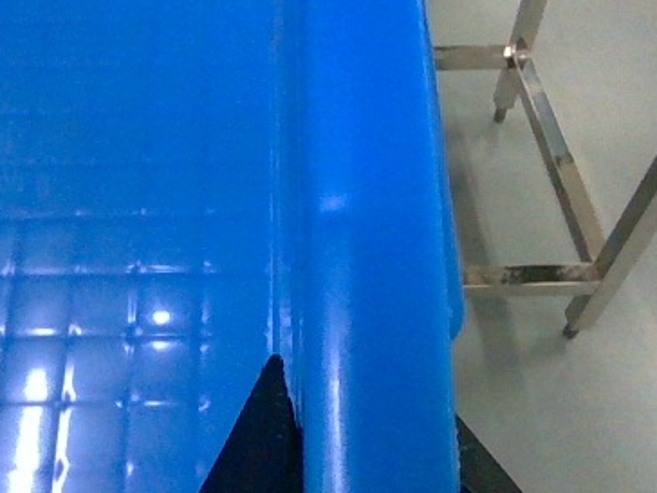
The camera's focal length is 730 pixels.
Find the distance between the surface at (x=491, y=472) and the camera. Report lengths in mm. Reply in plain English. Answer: Along the camera's viewing axis, the surface at (x=491, y=472) is 75 millimetres out.
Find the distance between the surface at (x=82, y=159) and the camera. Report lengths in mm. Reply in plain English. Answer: Along the camera's viewing axis, the surface at (x=82, y=159) is 253 millimetres out.
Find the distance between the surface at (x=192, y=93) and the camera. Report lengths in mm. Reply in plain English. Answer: Along the camera's viewing axis, the surface at (x=192, y=93) is 264 millimetres out.
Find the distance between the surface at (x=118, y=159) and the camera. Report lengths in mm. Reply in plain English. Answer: Along the camera's viewing axis, the surface at (x=118, y=159) is 254 millimetres out.
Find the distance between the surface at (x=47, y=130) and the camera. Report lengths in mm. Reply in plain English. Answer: Along the camera's viewing axis, the surface at (x=47, y=130) is 255 millimetres out.
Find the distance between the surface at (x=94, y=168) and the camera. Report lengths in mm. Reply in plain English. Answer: Along the camera's viewing axis, the surface at (x=94, y=168) is 252 millimetres out.
